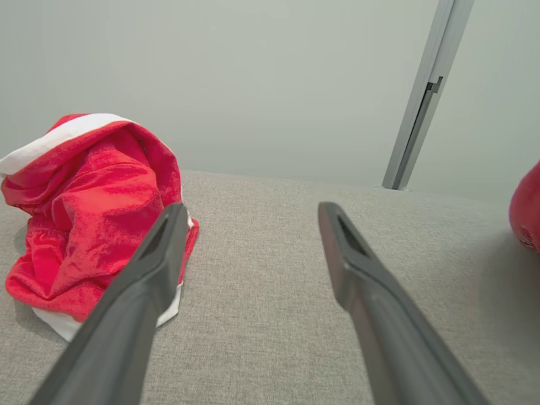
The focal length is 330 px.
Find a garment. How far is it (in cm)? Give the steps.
Position in the image: (91, 178)
Opposite edges: (5, 284), (135, 123)
Span in the image = √((135 - 5)² + (284 - 123)²) = 207 px
Actual span ≈ 14.0 cm
Distance from the camera = focal length · actual span / span in the image = 330 · 14.0 / 207 = 22.3 cm
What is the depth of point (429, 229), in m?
0.378
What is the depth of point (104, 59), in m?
0.656
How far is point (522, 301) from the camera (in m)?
0.281
